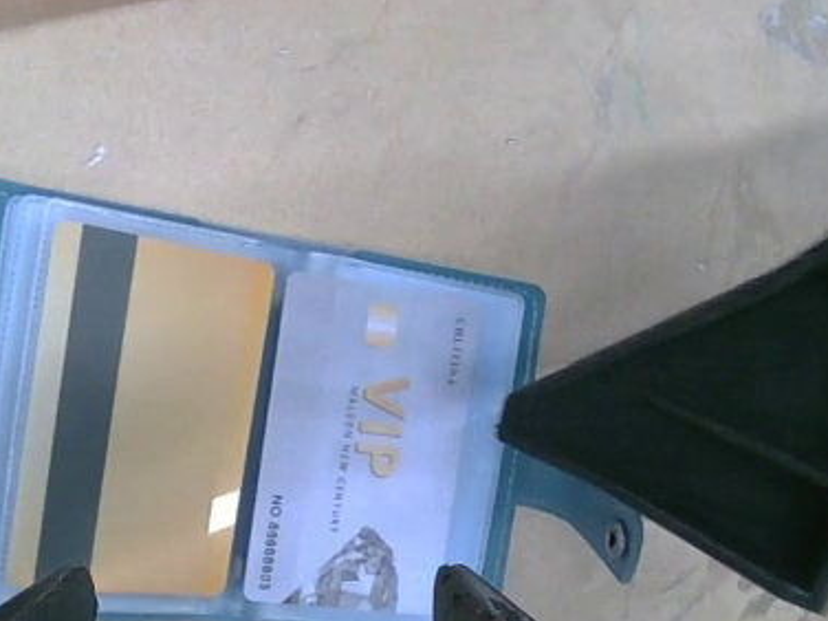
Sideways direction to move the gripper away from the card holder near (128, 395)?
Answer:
Right
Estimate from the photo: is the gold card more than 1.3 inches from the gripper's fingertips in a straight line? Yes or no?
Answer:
Yes
